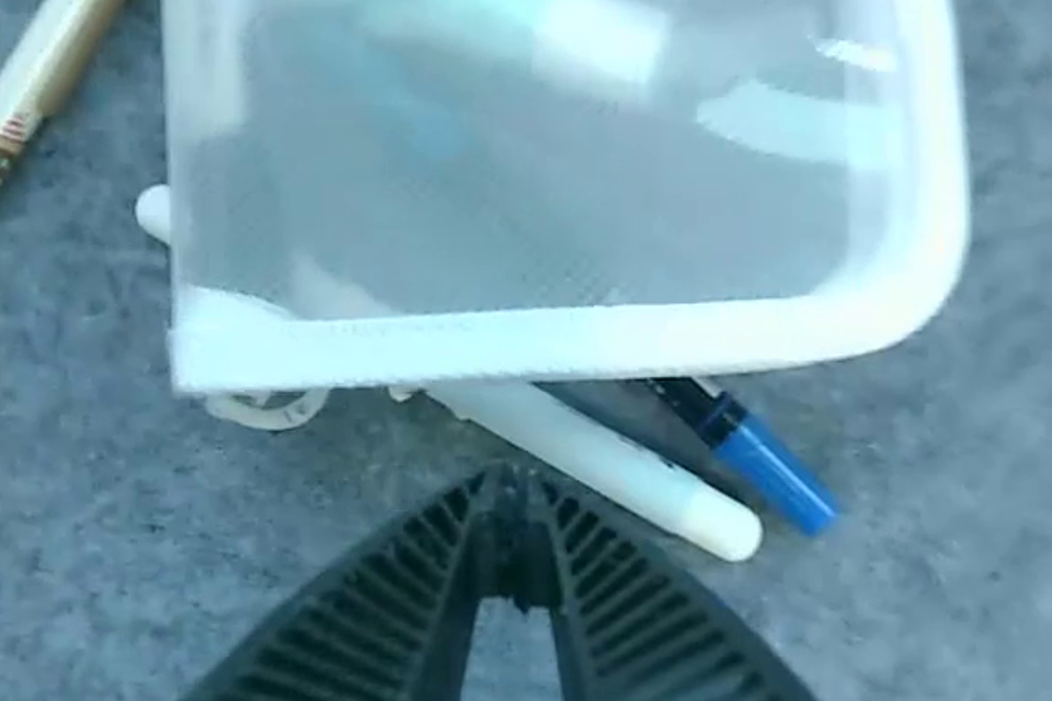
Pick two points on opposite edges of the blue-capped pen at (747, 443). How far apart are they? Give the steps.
True size ≈ 1.1 cm
Opposite edges: (725, 468), (763, 427)
Size in the image = √((763 - 725)² + (468 - 427)²) = 56 px
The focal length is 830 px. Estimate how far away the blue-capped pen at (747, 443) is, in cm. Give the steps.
Distance from the camera = focal length × true size / size in the image = 830 × 1.1 / 56 = 16.3 cm
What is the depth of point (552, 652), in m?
0.170
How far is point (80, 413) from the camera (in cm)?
17.9
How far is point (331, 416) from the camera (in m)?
0.173
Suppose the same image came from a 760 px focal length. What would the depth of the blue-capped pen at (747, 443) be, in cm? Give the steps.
Distance from the camera = focal length × true size / size in the image = 760 × 1.1 / 56 = 14.9 cm
